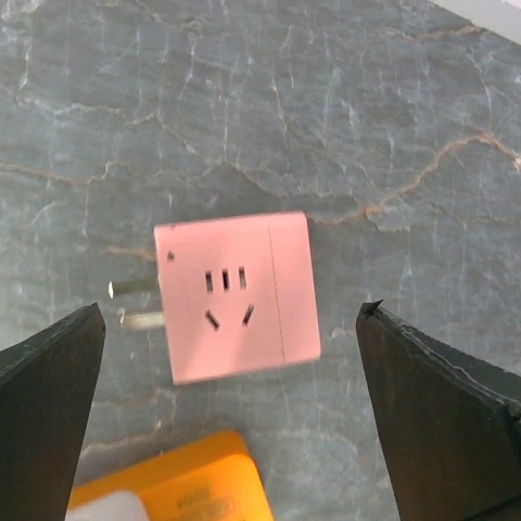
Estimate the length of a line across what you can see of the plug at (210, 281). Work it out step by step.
Actual span: about 5.9 cm
Edge pixels: (204, 221), (221, 376)
Span in the image = sqrt((221 - 204)^2 + (376 - 221)^2) = 156 px
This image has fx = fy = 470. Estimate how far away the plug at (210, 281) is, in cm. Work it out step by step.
Distance from the camera = focal length * actual span / span in the image = 470 * 5.9 / 156 = 17.8 cm
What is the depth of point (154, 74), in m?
0.23
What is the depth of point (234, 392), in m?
0.24
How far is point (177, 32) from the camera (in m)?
0.23
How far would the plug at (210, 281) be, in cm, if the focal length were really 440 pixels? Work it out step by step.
Distance from the camera = focal length * actual span / span in the image = 440 * 5.9 / 156 = 16.6 cm
